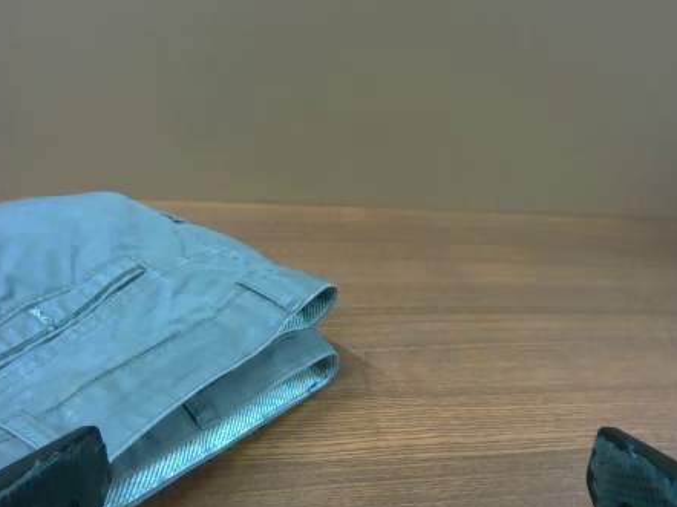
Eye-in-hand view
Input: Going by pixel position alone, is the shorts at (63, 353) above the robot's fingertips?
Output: yes
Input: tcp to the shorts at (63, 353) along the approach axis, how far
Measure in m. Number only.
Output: 0.153
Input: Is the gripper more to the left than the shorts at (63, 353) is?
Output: no
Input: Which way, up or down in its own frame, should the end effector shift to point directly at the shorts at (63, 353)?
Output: down
